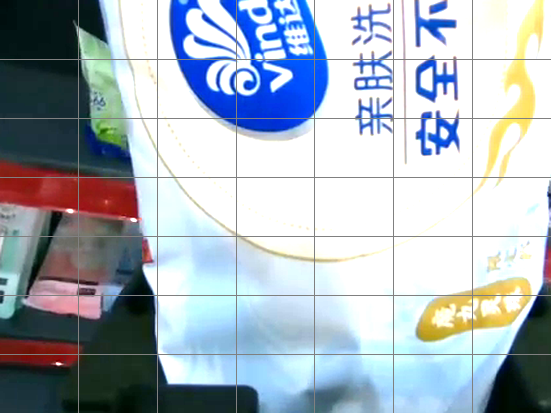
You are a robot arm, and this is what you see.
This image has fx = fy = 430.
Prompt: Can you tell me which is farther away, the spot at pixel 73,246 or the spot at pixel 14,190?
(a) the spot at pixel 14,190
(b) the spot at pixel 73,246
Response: b

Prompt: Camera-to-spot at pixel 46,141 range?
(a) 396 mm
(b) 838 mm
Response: a

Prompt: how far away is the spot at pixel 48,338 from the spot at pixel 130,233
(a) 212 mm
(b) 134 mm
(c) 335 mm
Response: a

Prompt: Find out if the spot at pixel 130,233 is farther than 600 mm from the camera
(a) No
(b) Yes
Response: b

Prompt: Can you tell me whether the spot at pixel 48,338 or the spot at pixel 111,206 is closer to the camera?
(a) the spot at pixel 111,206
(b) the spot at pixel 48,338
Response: a

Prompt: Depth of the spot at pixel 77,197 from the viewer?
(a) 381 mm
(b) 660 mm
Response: a

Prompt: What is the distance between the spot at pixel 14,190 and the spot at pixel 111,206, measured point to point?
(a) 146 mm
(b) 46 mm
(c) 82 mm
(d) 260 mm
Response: c

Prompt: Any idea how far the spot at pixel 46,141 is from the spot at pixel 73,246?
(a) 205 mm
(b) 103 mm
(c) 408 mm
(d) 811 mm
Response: c

